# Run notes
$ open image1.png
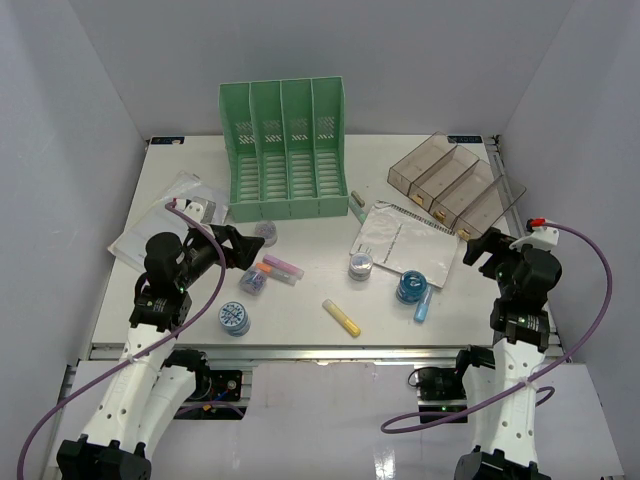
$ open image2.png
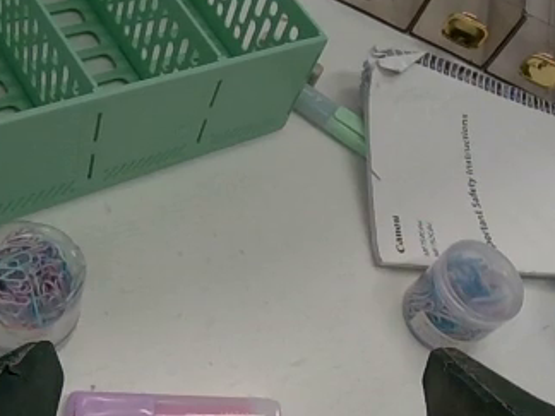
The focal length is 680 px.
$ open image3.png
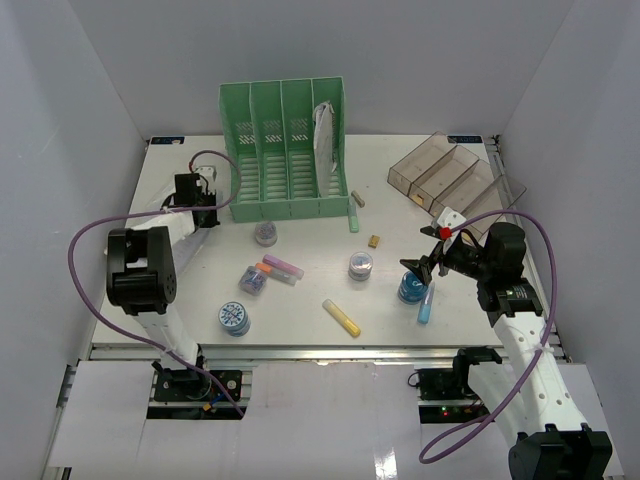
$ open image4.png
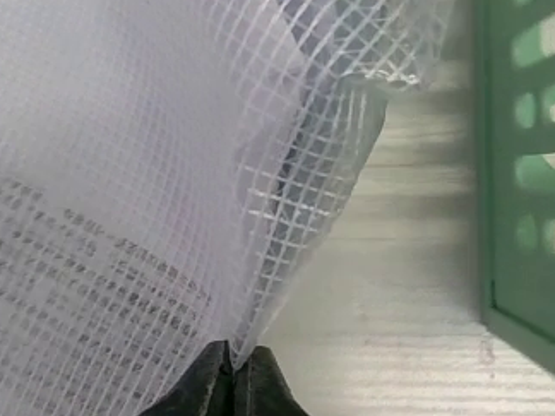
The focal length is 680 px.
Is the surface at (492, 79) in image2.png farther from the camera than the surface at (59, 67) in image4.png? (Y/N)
Y.

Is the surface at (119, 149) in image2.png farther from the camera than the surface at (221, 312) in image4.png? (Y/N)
Y.

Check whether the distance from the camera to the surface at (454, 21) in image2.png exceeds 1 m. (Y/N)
N.

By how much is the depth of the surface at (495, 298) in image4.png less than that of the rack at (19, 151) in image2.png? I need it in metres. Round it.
0.19 m.

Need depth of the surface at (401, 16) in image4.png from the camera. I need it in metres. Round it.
0.15 m.

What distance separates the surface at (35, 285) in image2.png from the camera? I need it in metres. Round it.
0.33 m.

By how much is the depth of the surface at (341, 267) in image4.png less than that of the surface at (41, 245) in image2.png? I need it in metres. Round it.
0.18 m.

